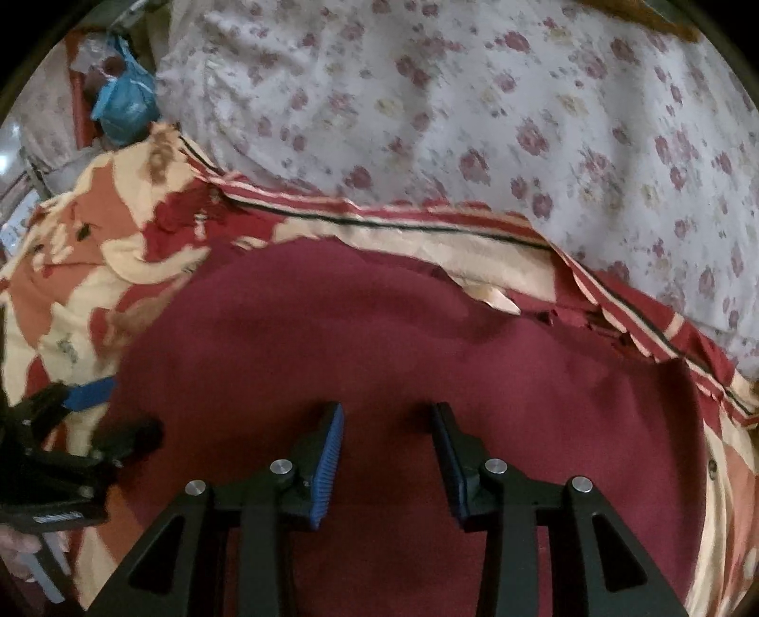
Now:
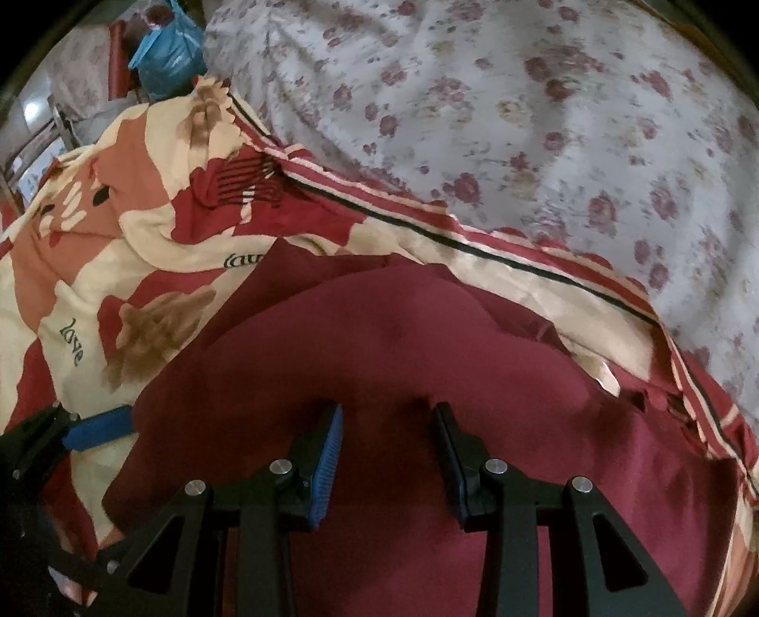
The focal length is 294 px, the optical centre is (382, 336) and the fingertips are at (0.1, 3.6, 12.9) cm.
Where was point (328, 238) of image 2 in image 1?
[260, 238]
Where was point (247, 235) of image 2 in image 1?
[202, 248]
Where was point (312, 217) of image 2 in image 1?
[249, 226]
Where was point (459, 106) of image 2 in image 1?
[347, 113]
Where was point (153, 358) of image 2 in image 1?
[134, 343]
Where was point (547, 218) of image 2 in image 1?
[425, 183]
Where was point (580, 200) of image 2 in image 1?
[452, 161]
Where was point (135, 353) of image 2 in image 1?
[120, 344]
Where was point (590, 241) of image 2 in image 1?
[468, 192]
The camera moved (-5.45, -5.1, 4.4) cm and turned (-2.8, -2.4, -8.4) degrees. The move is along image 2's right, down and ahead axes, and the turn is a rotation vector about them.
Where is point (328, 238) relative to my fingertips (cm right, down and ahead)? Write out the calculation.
Match in image 1: (260, 238)
Lens distortion: too large to triangulate
Depth by eye ~ 22.5 cm
Right of the camera ~ -4.3 cm
Down from the camera ~ -8.0 cm
From the fingertips = (right, down, depth) - fingertips = (-4.3, -8.0, 22.5) - (0.1, 3.6, 12.9) = (-4.4, -11.6, 9.6) cm
Between the fingers? no
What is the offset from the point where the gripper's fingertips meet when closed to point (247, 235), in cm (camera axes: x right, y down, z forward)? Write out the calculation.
Match in image 1: (202, 248)
Lens distortion: too large to triangulate
Depth by eye ~ 24.2 cm
Right of the camera ~ -12.6 cm
Down from the camera ~ -9.5 cm
From the fingertips = (right, down, depth) - fingertips = (-12.6, -9.5, 24.2) - (0.1, 3.6, 12.9) = (-12.7, -13.1, 11.3) cm
Between the fingers? no
